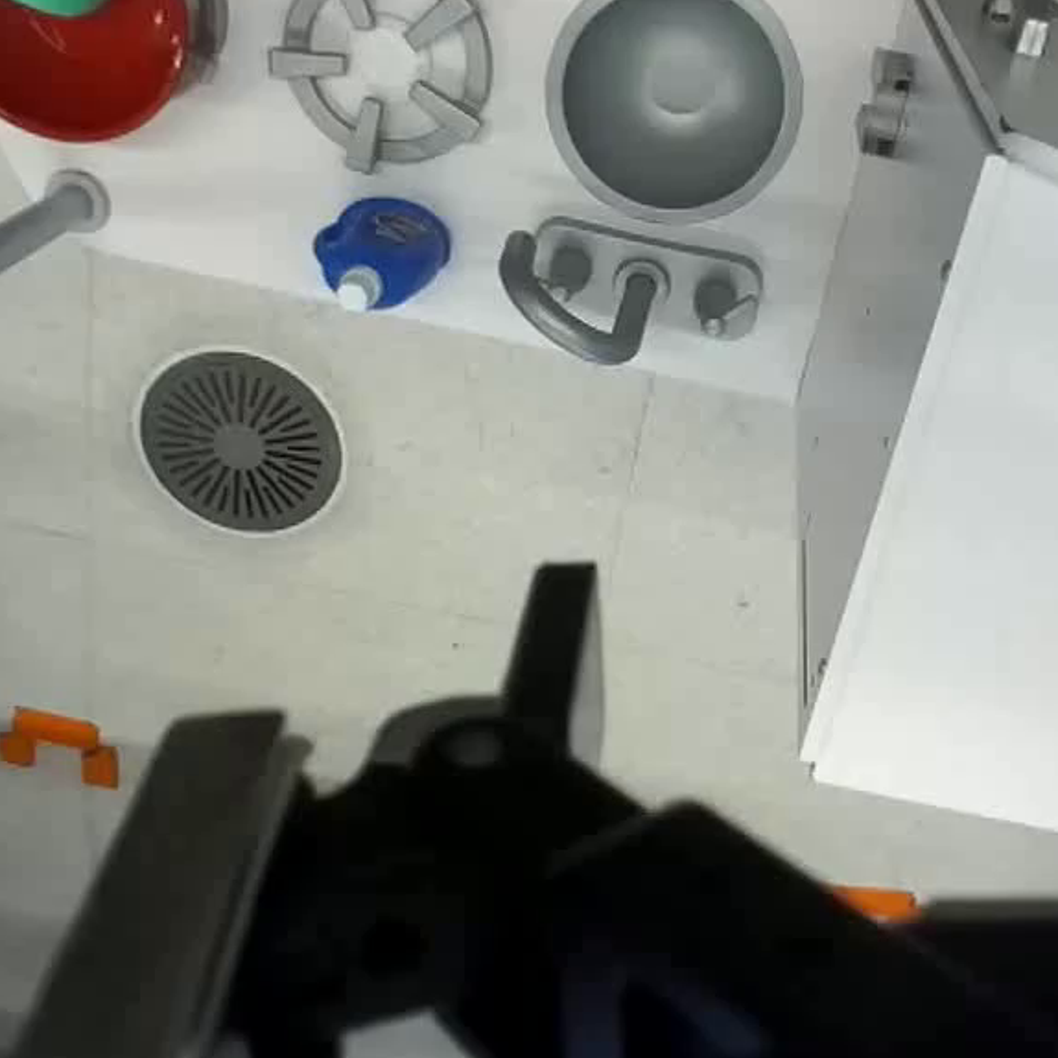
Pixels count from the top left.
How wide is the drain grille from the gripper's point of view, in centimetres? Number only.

22.3

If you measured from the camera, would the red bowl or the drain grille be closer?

red bowl

